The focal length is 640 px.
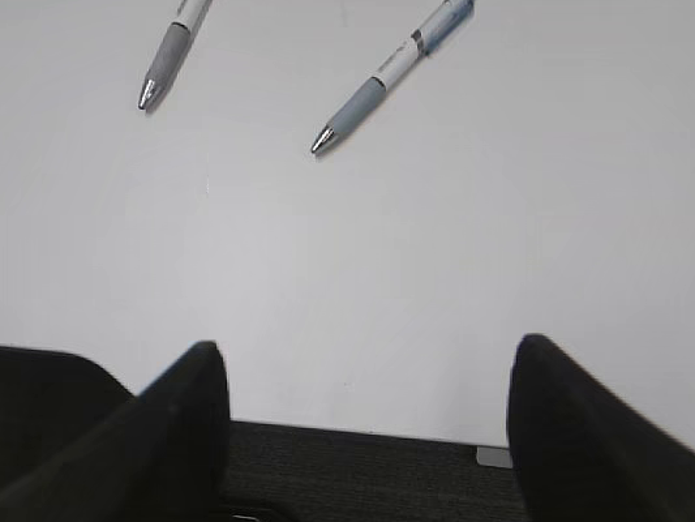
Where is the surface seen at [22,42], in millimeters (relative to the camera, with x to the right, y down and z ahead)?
(-185, -125, 377)

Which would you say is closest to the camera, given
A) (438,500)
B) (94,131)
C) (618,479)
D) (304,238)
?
(618,479)

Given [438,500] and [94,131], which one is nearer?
[94,131]

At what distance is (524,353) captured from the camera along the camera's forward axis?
11.0 centimetres

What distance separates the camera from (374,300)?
1.039 feet

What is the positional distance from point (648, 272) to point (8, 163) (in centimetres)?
33.7

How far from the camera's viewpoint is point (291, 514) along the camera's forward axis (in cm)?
93.2

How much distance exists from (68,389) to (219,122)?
30.75 inches

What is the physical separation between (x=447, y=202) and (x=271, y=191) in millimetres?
93

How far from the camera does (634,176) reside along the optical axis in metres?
0.329

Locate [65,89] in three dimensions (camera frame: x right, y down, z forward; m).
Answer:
(-0.156, -0.095, 0.365)

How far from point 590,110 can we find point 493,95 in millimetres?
52

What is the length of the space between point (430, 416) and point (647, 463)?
22.7 centimetres

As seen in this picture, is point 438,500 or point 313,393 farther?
point 438,500

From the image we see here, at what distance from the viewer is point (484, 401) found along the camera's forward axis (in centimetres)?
29.8

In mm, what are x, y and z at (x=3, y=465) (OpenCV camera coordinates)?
(-502, 298, 971)

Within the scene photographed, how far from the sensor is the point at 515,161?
33.6cm

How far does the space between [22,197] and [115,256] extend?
0.203 feet

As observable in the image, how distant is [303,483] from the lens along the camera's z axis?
3.090 feet

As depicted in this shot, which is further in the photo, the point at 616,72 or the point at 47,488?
the point at 616,72

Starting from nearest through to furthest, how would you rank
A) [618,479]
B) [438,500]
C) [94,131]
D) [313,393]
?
[618,479] → [313,393] → [94,131] → [438,500]

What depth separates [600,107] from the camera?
0.342 metres

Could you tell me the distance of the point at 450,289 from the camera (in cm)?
31.6
